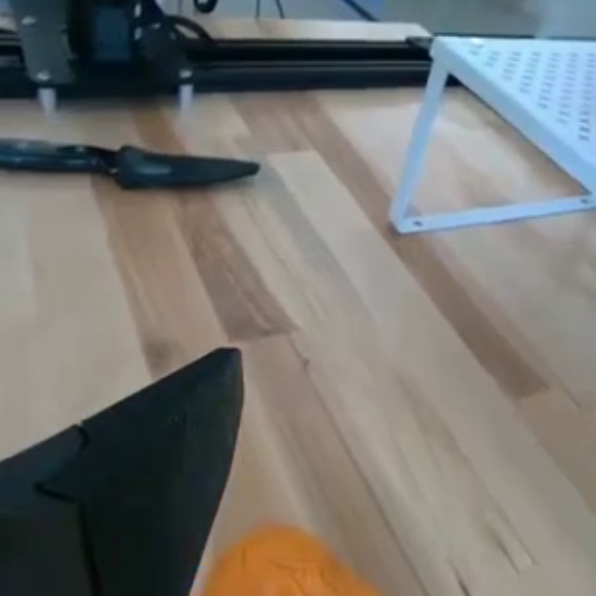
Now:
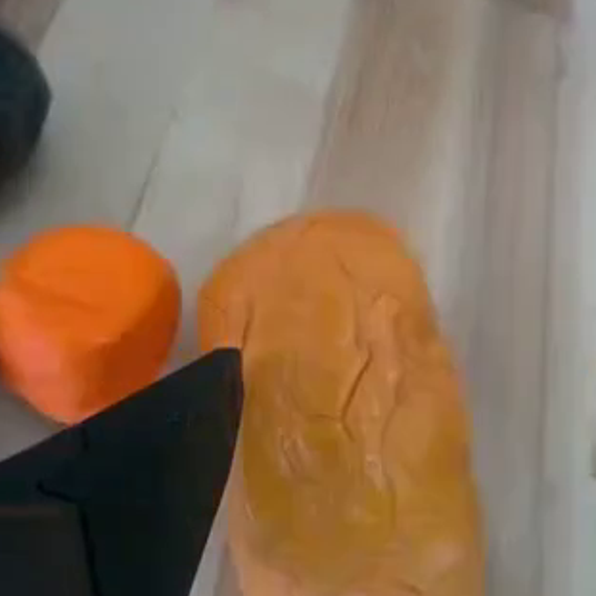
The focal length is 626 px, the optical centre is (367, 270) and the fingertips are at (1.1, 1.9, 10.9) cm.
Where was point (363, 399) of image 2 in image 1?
out of view
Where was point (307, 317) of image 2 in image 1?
out of view
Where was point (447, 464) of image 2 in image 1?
out of view
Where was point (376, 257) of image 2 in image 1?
[288, 547]
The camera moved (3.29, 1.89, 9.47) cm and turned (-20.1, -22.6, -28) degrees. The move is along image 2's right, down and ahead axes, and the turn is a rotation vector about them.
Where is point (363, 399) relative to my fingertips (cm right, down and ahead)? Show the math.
Match in image 1: out of view, so can't triangulate
Estimated depth ≈ 11.3 cm
Right of the camera = (x − centre x) × depth ÷ focal length = (363 − 367) × 11.3 ÷ 626 = -0.1 cm
Down from the camera = (y − centre y) × depth ÷ focal length = (399 − 270) × 11.3 ÷ 626 = 2.3 cm
Offset = (right, down, depth) − fingertips = (-0.1, 2.3, 11.3) − (1.1, 1.9, 10.9) = (-1.2, 0.4, 0.4) cm
Would the fingertips close on that exact spot? yes
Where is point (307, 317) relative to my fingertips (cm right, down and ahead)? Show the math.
Match in image 1: out of view, so can't triangulate
Estimated depth ≈ 11.8 cm
Right of the camera = (x − centre x) × depth ÷ focal length = (307 − 367) × 11.8 ÷ 626 = -1.1 cm
Down from the camera = (y − centre y) × depth ÷ focal length = (317 − 270) × 11.8 ÷ 626 = 0.9 cm
Offset = (right, down, depth) − fingertips = (-1.1, 0.9, 11.8) − (1.1, 1.9, 10.9) = (-2.2, -1.0, 0.9) cm
Would the fingertips close on that exact spot? maybe
